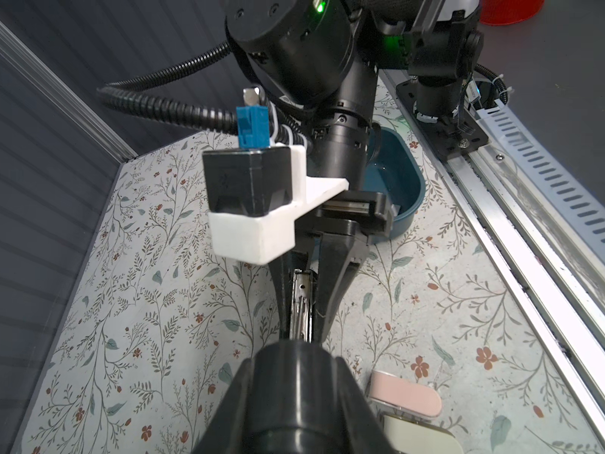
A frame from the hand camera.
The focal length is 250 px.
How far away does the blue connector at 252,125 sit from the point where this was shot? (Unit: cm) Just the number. 10.2
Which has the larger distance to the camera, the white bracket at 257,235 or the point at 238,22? point at 238,22
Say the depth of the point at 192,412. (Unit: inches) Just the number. 12.7
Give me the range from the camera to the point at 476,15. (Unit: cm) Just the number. 31.1
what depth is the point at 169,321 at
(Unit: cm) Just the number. 40.0
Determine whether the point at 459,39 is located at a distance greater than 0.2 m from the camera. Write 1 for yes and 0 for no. 1
